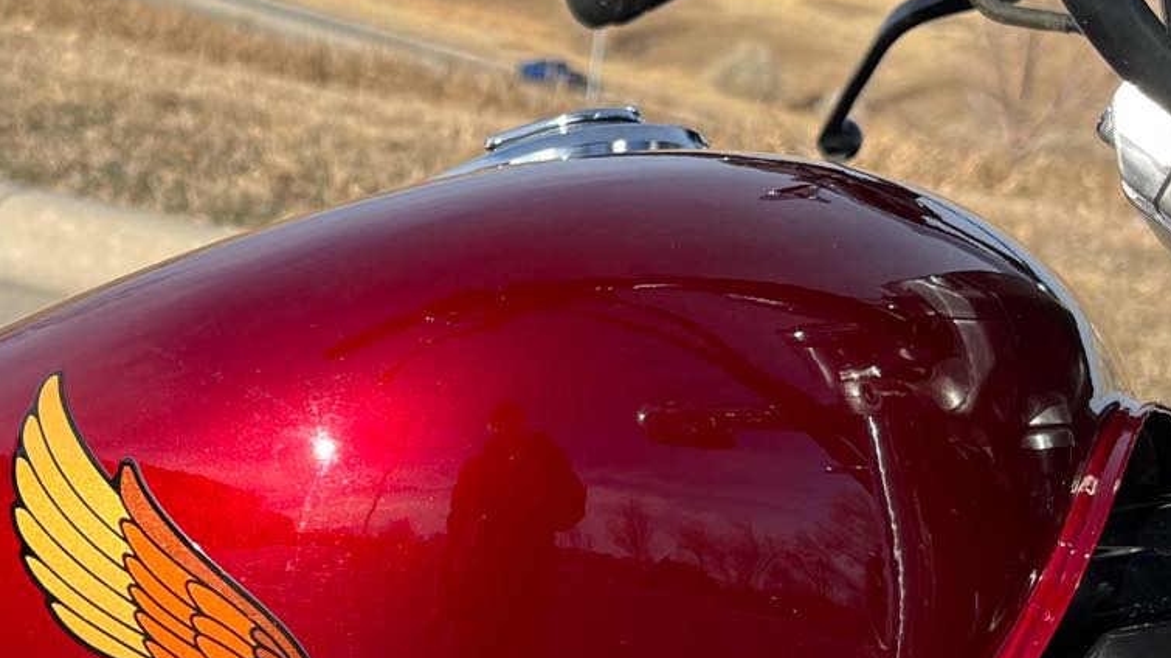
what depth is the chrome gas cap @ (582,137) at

about 133.2 centimeters

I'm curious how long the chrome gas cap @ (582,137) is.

about 8.5 centimeters

